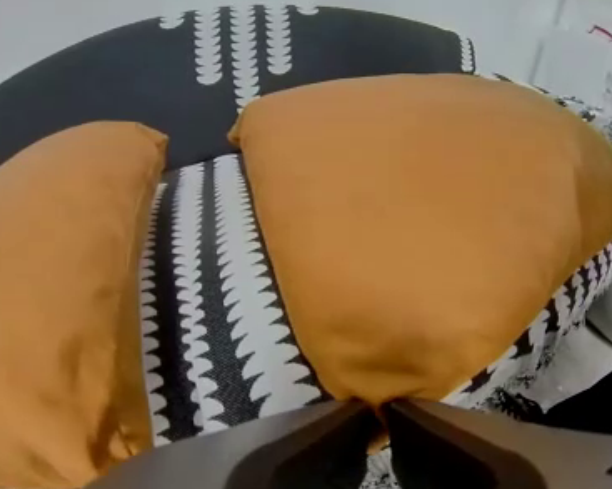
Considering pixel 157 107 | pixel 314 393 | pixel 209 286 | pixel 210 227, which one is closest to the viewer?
pixel 314 393

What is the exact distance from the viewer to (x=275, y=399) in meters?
0.139

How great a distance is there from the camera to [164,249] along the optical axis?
0.915 ft

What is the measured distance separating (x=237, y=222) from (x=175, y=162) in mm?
294

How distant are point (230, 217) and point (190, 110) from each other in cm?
28.9

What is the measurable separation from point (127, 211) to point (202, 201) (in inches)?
6.38

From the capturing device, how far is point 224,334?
18.4cm

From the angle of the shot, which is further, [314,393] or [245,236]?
[245,236]

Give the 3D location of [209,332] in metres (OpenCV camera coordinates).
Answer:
(-0.078, 0.067, 0.189)

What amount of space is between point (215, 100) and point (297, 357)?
18.89 inches

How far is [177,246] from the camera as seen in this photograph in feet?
0.925

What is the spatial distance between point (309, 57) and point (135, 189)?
16.94 inches

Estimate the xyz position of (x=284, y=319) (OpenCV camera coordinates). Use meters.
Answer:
(-0.017, 0.054, 0.179)

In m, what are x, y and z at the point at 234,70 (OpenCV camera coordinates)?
(-0.143, -0.323, 0.435)

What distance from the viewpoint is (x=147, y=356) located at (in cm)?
17.9

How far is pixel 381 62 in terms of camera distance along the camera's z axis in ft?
1.630

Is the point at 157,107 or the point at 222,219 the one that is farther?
the point at 157,107

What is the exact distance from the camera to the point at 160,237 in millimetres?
297

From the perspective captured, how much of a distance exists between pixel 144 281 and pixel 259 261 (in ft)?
0.402

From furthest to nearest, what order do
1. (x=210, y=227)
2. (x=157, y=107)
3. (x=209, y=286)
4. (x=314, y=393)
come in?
(x=157, y=107)
(x=210, y=227)
(x=209, y=286)
(x=314, y=393)

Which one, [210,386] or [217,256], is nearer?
[210,386]

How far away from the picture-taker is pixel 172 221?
0.326 m

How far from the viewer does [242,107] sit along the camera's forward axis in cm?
46.9
